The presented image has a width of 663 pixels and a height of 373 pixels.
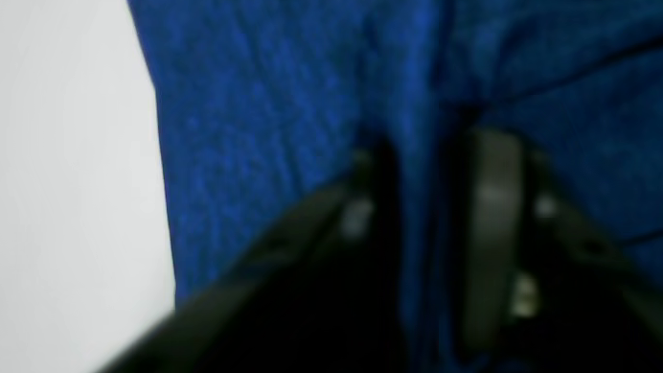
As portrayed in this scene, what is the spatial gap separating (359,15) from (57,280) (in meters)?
0.099

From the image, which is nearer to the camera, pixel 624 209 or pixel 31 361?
pixel 624 209

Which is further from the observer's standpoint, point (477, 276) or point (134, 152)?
point (134, 152)

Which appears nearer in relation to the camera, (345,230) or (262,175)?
(345,230)

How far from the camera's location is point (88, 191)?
145 mm

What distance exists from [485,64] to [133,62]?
0.086 m

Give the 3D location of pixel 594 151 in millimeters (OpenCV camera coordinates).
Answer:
(60, -8, 111)

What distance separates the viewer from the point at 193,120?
137mm

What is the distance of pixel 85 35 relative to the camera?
5.72 inches

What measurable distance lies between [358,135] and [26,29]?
0.088 meters

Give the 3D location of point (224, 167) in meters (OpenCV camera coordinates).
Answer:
(-0.025, -0.005, 0.135)

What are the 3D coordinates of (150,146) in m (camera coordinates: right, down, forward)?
(-0.042, -0.010, 0.140)

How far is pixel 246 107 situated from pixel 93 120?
3.9 cm

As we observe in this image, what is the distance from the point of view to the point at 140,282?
14.1 cm

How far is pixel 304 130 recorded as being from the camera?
0.427ft

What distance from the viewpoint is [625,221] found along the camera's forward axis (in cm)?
10.8

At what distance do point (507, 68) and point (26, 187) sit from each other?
0.122m

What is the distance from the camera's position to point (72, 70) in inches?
5.75

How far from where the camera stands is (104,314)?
14.3cm

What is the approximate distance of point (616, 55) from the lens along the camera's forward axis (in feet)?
0.355

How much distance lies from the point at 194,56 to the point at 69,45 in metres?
0.033
